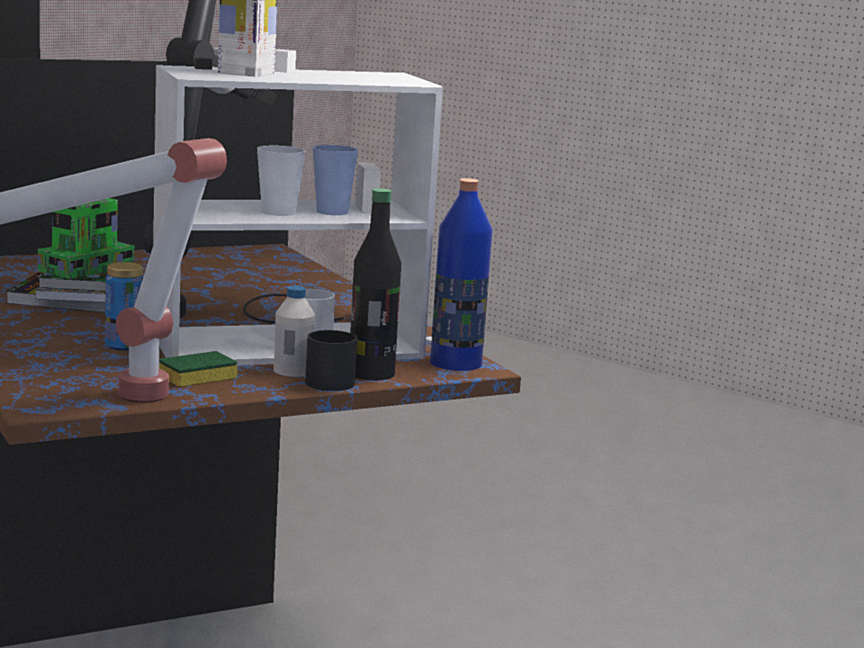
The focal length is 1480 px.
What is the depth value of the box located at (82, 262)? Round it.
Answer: 265 centimeters.
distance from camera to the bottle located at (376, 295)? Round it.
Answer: 233 centimeters.
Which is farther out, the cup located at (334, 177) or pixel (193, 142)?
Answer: The cup located at (334, 177).
